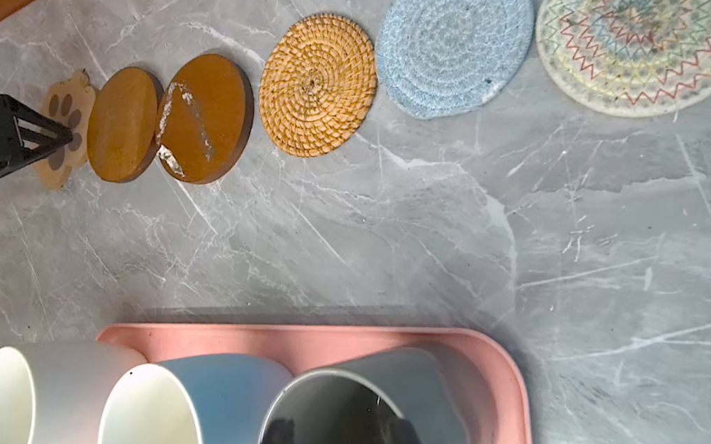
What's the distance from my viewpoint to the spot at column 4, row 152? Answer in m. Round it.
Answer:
0.41 metres
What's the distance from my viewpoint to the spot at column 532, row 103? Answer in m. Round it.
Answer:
0.28 metres
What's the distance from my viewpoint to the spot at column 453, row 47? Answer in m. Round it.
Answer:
0.30 metres
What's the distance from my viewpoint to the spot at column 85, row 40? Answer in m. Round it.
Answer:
0.52 metres
